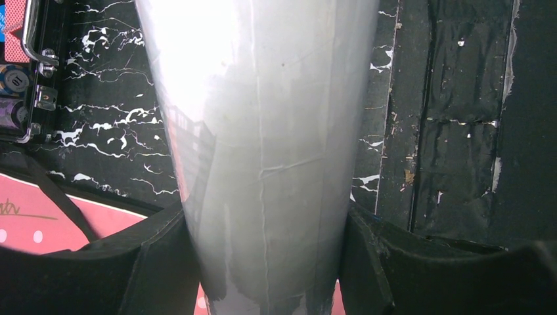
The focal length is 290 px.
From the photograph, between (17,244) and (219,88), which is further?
(17,244)

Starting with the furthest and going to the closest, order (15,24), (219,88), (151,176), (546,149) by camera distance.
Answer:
(15,24) > (151,176) > (546,149) > (219,88)

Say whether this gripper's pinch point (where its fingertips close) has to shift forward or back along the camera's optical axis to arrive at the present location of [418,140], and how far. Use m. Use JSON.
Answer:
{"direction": "forward", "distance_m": 0.132}

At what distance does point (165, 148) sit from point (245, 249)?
287 millimetres

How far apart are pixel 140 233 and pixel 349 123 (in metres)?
0.07

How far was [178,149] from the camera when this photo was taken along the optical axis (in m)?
0.08

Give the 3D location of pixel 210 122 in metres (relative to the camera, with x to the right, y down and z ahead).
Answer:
(-0.014, -0.009, 0.066)

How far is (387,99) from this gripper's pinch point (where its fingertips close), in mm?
194

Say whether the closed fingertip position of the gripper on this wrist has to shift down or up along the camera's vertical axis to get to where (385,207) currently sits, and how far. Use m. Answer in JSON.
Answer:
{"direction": "down", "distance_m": 0.030}

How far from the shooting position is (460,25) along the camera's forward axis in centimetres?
27.4

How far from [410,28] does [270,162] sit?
0.29 metres

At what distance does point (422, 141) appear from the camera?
0.28 metres

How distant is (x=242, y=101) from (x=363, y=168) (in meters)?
0.24

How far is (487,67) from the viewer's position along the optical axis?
0.27 meters

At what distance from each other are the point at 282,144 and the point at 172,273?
60 millimetres

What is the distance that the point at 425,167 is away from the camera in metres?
0.28

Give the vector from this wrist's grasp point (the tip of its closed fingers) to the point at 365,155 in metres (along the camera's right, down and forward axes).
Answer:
(0.095, -0.022, 0.137)

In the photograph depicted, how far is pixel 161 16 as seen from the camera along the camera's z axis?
0.06 meters

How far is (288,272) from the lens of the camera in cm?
8.9

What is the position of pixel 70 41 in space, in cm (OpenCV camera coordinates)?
(-27.6, -16.3, 38.3)

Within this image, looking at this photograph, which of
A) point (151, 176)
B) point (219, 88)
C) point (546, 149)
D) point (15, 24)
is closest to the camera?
point (219, 88)

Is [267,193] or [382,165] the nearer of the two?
[267,193]

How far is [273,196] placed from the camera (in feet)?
0.24

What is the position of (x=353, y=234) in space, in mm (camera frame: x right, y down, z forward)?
(28, 26, 100)

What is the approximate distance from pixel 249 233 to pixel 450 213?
0.26 meters

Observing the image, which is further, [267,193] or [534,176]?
[534,176]

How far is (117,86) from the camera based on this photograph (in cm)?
36.2
